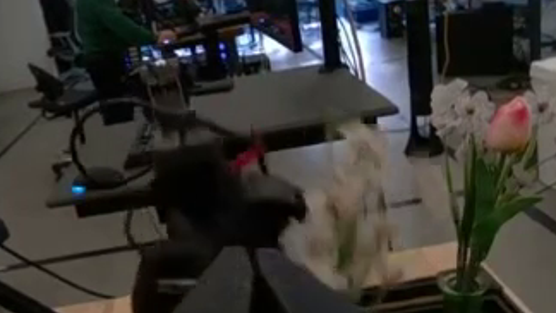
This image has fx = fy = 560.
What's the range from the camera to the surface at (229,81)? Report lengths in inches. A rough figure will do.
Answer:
69 inches
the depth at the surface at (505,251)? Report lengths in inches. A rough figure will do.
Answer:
99 inches
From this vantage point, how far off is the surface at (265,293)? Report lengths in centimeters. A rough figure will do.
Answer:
9 centimeters
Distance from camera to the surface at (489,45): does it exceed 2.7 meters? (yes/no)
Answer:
yes
